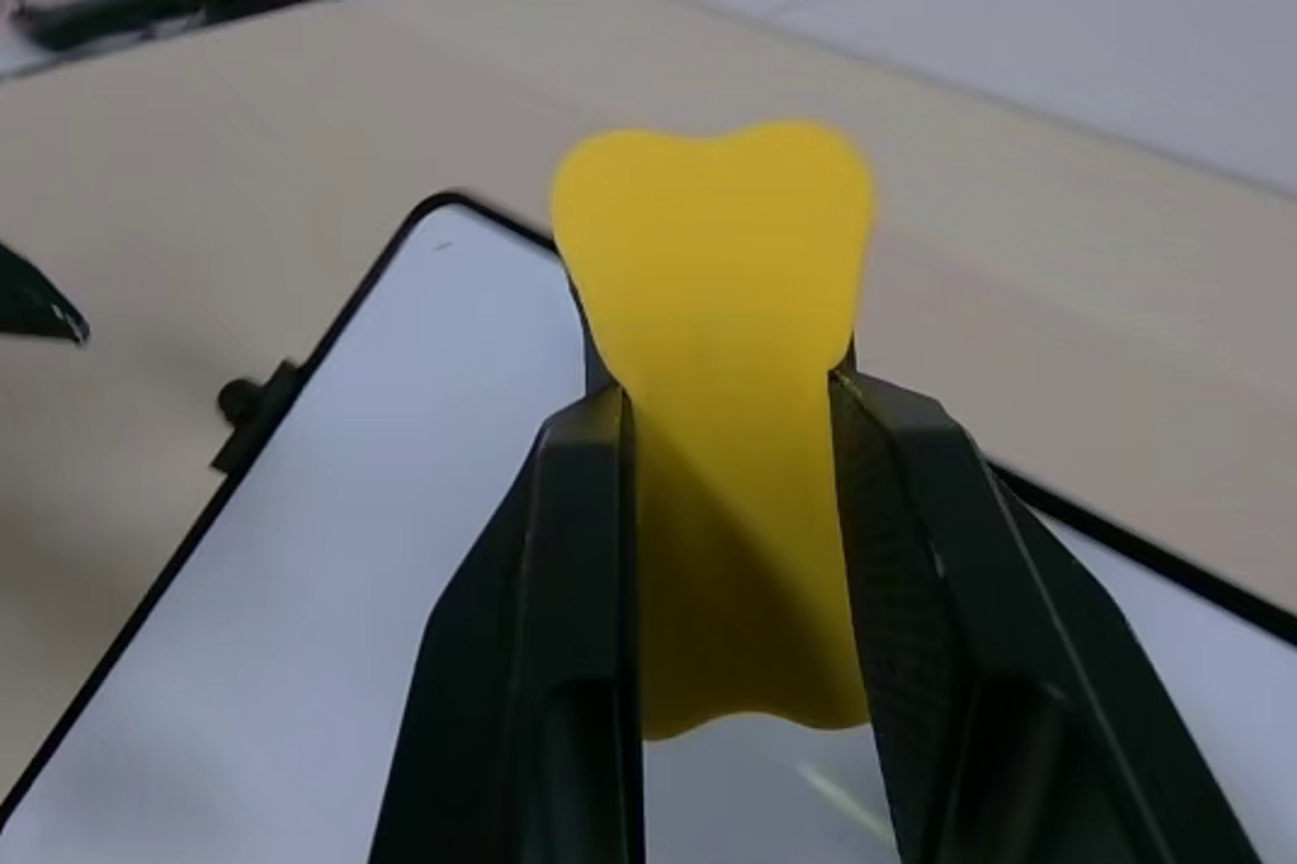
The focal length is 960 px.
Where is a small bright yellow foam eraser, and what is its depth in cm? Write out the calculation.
Position in the image: (712, 252)
Opposite edges: (708, 138), (741, 710)
Apparent span = √((741 - 708)² + (710 - 138)²) = 573 px
Real span ≈ 6.0 cm
Depth = focal length × real span / apparent span = 960 × 6.0 / 573 = 10.1 cm
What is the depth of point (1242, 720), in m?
0.15
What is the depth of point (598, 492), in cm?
7.4
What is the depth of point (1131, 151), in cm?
54.1
